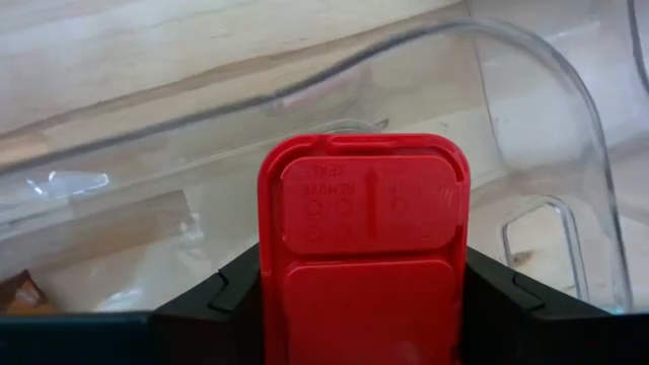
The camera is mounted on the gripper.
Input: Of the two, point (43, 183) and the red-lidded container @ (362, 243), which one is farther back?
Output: Point (43, 183).
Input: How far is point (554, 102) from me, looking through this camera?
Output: Around 17.8 cm.
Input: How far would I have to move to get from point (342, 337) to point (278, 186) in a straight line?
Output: Around 3.6 cm.
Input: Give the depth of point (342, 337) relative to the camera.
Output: Around 7.3 cm.
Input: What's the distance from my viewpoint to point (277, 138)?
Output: Around 16.5 cm.
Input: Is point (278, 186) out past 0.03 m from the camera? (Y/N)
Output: Y.
